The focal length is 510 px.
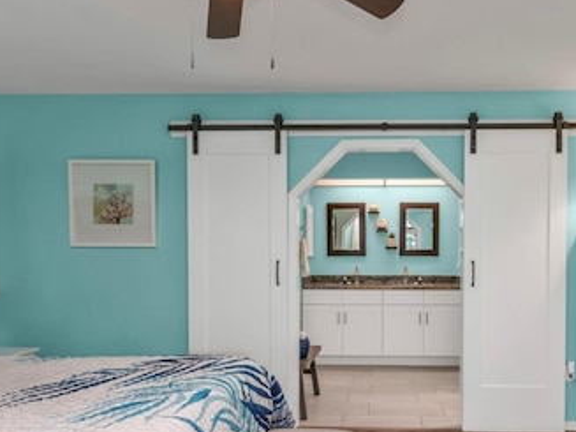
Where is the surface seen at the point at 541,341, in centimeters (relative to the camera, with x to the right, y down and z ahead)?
(178, 87, 330)

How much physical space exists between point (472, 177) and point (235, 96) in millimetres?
1802

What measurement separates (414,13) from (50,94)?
9.24ft

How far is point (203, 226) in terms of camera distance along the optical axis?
382 cm

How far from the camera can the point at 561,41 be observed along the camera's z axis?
268 centimetres

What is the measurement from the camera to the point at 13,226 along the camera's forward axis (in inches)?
162

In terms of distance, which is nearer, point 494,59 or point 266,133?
point 494,59

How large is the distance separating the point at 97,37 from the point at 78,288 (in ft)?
6.07

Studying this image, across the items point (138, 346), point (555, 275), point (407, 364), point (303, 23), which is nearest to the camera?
point (303, 23)

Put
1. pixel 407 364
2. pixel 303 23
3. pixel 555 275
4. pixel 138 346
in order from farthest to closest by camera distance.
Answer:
pixel 407 364, pixel 138 346, pixel 555 275, pixel 303 23

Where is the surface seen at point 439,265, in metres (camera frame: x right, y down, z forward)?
(1.81, 0.59, 5.85)

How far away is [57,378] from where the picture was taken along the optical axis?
2.24 m

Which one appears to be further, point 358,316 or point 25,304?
point 358,316

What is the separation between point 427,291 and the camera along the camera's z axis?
5383mm

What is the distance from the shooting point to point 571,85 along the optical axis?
3368mm

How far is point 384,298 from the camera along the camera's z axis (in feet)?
18.0

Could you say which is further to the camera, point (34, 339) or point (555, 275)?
point (34, 339)

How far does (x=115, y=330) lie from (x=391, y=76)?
267cm

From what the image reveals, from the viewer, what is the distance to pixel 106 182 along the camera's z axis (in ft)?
13.2

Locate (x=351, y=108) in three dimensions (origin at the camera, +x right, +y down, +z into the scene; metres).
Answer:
(0.47, -0.75, 3.72)

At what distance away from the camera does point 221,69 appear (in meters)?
3.43

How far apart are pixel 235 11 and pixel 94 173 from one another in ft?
7.95

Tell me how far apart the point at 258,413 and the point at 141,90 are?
2.60 m
